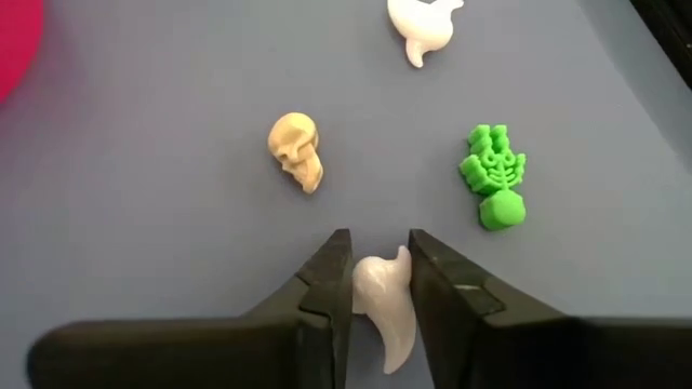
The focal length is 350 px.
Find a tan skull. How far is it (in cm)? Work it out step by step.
Position in the image: (296, 150)
Endpoints: (275, 121), (323, 171)
Span in the image = √((323 − 275)² + (171 − 121)²) = 69 px
Actual span ≈ 2.1 cm
Distance from the camera = focal length × actual span ÷ span in the image = 350 × 2.1 ÷ 69 = 10.7 cm
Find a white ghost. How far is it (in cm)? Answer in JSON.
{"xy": [383, 305], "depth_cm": 9.8}
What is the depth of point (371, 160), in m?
0.119
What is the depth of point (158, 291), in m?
0.101
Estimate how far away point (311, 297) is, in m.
0.066
